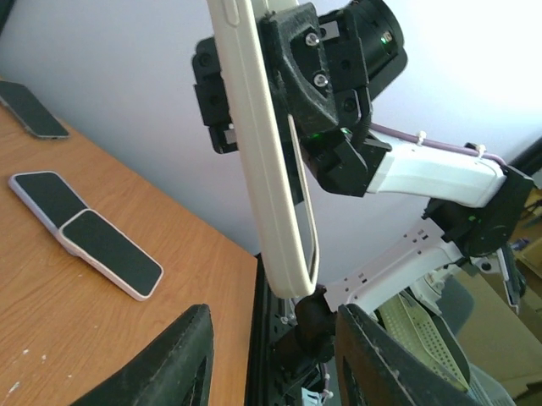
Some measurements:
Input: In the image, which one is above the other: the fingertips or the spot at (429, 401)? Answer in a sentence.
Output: The fingertips appear above the spot at (429, 401) in the image.
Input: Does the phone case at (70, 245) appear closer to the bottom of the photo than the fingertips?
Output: No.
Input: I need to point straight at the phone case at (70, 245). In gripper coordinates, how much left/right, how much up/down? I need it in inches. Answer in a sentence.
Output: Move 10 inches to the left and 6 inches down.
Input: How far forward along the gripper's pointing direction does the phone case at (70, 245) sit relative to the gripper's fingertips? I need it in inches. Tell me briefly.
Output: About 11 inches, forward only.
